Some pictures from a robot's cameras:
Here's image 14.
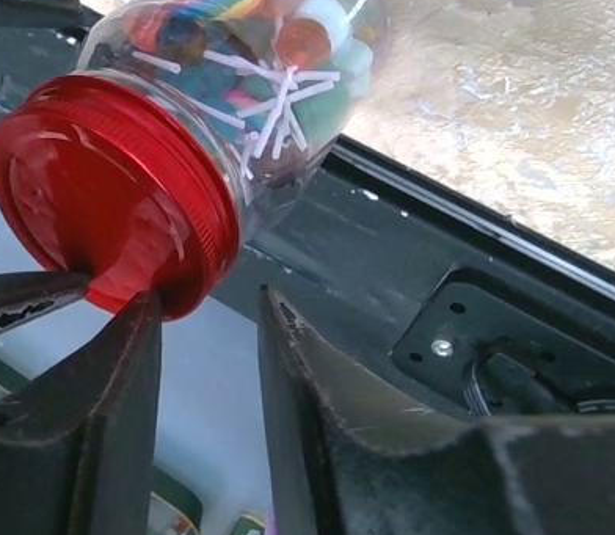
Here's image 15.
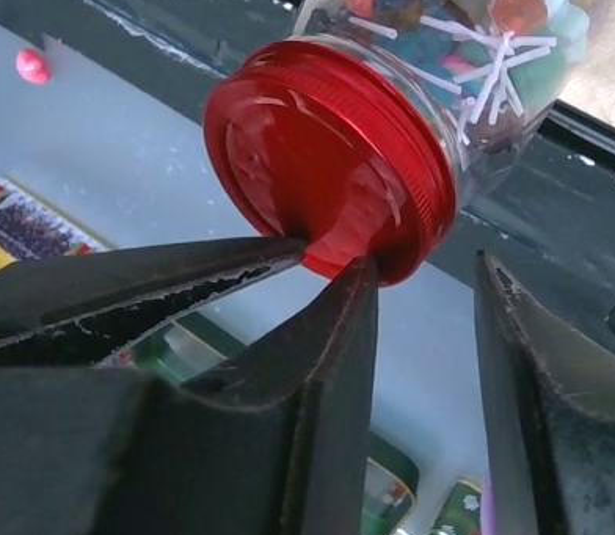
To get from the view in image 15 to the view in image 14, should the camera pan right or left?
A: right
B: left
A: right
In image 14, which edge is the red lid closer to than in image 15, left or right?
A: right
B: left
B: left
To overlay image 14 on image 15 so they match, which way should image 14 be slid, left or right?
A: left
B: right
B: right
